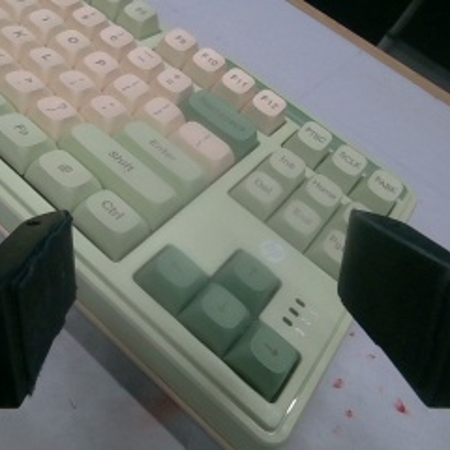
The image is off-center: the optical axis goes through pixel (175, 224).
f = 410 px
**What is the position of the Ctrl key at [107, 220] in centimeters, measured from the camera along the axes x right, y down, z forward?**
(-2.2, -0.1, 13.6)

